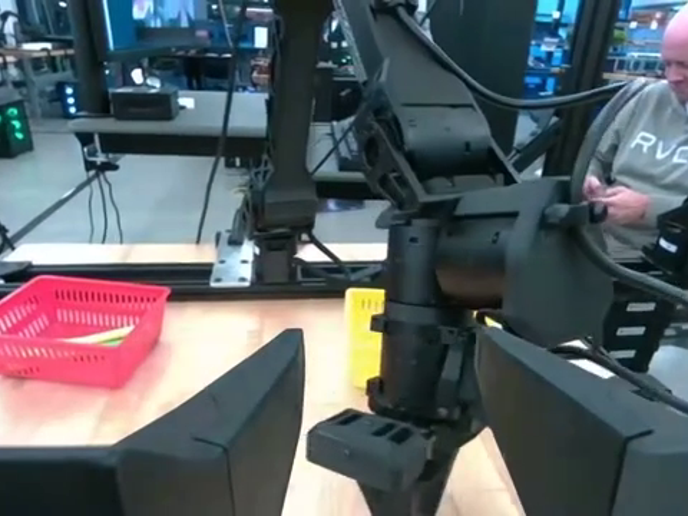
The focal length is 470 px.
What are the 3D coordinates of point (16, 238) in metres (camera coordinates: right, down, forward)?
(-1.824, -0.108, 2.552)

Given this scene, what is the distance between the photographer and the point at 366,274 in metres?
0.614

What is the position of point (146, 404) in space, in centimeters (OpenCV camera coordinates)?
(-17.8, 13.3, 41.6)

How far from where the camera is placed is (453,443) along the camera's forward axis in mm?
262

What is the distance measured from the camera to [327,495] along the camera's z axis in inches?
13.51

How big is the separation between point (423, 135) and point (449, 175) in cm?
2.8

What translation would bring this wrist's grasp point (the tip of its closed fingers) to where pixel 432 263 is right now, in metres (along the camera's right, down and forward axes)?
(0.038, -0.017, 0.140)

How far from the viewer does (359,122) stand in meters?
0.292

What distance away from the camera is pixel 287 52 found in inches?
17.78

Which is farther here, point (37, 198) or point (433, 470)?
point (37, 198)

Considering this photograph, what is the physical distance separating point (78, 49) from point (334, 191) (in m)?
0.528

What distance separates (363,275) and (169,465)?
0.574 meters

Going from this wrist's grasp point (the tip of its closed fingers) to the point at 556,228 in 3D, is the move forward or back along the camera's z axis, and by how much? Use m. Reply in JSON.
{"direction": "forward", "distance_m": 0.096}

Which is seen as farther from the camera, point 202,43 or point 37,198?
point 37,198

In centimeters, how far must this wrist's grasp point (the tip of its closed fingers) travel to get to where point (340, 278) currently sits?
50.5

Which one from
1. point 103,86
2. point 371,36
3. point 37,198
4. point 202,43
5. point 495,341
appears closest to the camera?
point 495,341

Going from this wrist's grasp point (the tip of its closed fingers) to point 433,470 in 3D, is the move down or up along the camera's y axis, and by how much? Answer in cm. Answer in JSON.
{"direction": "down", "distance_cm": 10.2}

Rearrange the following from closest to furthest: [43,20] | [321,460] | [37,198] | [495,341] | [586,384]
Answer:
1. [586,384]
2. [495,341]
3. [321,460]
4. [37,198]
5. [43,20]

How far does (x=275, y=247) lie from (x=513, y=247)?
0.427m

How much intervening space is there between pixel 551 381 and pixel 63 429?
1.402ft

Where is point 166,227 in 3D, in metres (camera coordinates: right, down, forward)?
(-1.050, -0.183, 2.746)

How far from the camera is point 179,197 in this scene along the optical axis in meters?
3.228

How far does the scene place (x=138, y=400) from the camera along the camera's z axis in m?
0.419

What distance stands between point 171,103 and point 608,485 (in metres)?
0.982

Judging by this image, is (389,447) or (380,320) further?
(380,320)

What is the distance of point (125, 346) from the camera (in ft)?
1.386

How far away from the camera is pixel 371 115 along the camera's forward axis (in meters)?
0.278
